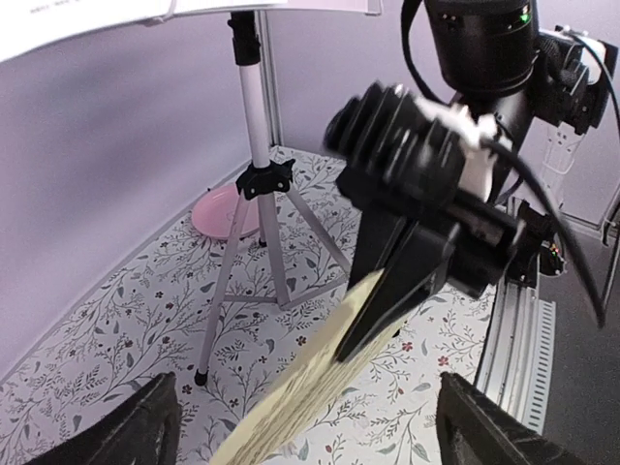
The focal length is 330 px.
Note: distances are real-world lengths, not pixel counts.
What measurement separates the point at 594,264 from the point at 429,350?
1.598 feet

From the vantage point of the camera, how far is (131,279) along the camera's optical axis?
0.621m

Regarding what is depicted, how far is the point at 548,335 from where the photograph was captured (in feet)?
1.490

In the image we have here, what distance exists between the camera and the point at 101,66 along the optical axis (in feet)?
1.599

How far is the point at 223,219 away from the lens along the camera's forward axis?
74.7 cm

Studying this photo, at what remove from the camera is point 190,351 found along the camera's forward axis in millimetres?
495

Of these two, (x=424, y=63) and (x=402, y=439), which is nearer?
(x=402, y=439)

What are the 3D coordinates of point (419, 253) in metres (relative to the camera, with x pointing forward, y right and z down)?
(0.142, 0.051, 0.011)

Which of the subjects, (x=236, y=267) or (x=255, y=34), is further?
(x=236, y=267)

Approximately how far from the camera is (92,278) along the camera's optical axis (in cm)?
60.8

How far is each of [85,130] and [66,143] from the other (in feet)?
0.155

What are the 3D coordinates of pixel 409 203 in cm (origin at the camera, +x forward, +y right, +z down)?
(14.9, 4.8, -1.1)

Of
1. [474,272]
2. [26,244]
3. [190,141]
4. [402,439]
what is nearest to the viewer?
[474,272]

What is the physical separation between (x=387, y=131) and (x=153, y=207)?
29.20 inches

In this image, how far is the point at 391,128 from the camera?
8.3 centimetres

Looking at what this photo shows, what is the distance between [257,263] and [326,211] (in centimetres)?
21.0

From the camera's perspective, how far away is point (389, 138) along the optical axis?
3.29 inches
